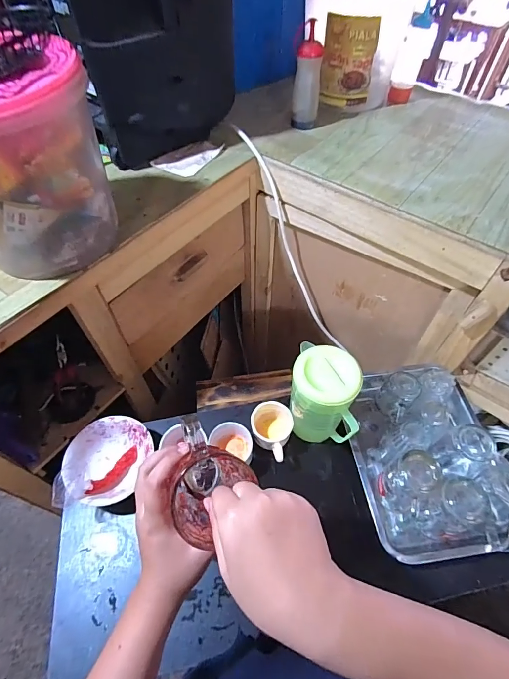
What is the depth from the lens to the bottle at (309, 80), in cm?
77.8
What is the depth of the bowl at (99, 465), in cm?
67.1
